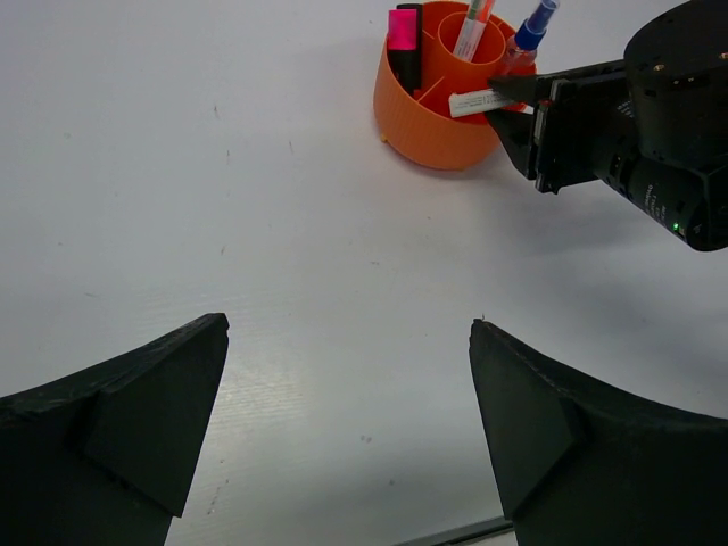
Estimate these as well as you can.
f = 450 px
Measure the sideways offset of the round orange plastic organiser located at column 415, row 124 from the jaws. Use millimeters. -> Right by 50 mm.
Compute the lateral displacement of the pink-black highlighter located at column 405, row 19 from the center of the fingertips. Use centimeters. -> Right by 3.9 cm.
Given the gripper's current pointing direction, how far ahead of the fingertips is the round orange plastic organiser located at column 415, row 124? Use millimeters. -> 276 mm.
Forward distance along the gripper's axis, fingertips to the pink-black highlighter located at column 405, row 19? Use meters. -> 0.335 m.
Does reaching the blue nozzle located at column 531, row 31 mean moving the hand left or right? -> Right.
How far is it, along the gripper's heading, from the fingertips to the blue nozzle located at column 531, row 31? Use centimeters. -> 32.2 cm.
